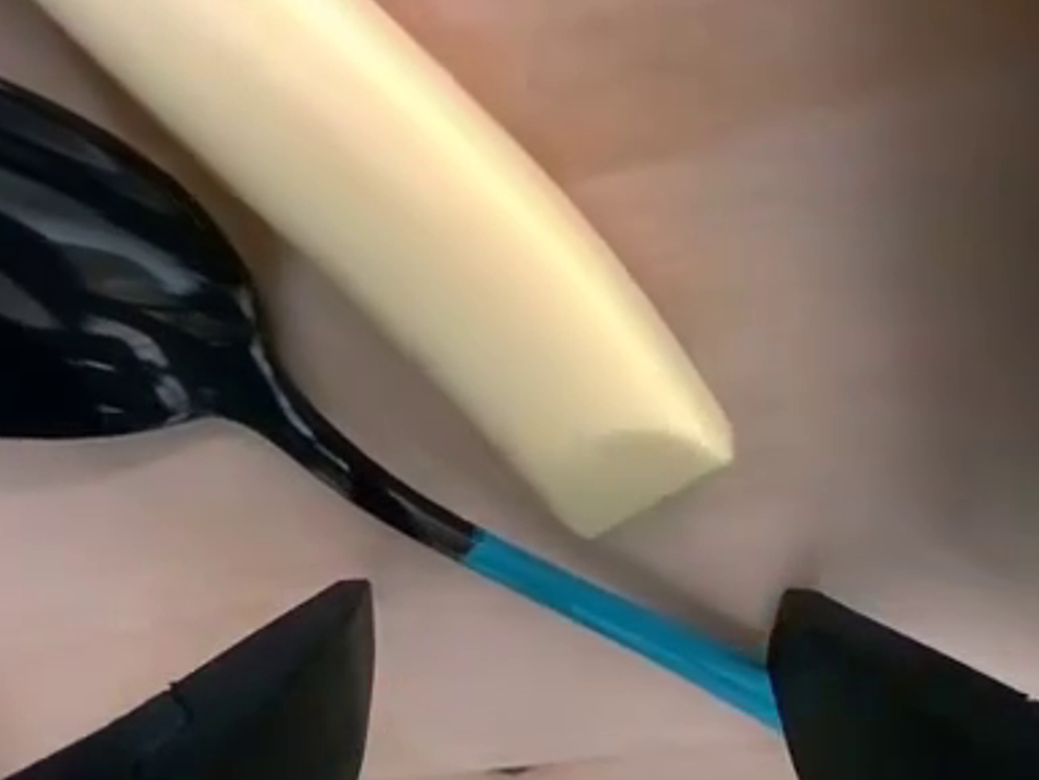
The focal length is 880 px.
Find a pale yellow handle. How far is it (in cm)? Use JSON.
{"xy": [284, 76], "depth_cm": 6.6}
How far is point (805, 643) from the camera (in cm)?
9.3
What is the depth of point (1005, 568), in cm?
9.4
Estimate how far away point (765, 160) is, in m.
0.069
